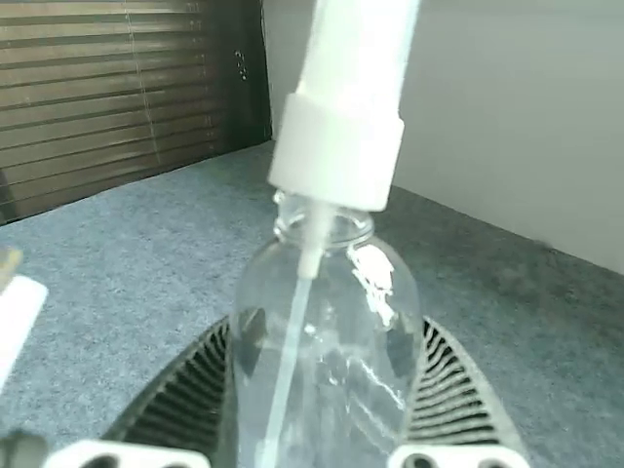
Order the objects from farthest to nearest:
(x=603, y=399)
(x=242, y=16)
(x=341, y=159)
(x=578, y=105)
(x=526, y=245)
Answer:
1. (x=242, y=16)
2. (x=526, y=245)
3. (x=578, y=105)
4. (x=603, y=399)
5. (x=341, y=159)

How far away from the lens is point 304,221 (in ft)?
0.292

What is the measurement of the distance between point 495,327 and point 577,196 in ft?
0.525

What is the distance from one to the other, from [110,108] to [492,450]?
2.058ft

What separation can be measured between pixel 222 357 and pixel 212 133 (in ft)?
2.087

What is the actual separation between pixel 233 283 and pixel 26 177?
13.07 inches

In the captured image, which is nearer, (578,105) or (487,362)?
(487,362)

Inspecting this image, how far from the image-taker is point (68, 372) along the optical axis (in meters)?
0.332

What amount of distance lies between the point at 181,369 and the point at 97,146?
1.906 feet

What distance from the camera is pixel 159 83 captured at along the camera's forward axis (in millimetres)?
612

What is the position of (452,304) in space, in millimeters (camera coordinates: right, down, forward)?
(112, 61, 380)

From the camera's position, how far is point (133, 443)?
75mm

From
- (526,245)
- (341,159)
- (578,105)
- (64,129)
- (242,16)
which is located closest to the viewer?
(341,159)

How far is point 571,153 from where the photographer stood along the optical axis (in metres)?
0.404

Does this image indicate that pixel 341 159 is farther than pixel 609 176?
No

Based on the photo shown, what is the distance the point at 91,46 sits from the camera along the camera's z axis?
1.770 ft

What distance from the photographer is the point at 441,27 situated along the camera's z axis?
459 millimetres

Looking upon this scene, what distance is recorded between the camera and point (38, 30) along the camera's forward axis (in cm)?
49.7

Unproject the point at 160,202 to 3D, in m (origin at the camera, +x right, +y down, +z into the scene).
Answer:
(-0.208, -0.041, 0.563)

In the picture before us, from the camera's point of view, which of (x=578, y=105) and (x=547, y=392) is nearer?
(x=547, y=392)

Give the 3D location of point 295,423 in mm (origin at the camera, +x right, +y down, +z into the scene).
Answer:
(-6, 42, 97)

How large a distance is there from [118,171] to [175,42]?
195 mm

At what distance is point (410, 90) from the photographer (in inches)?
20.30
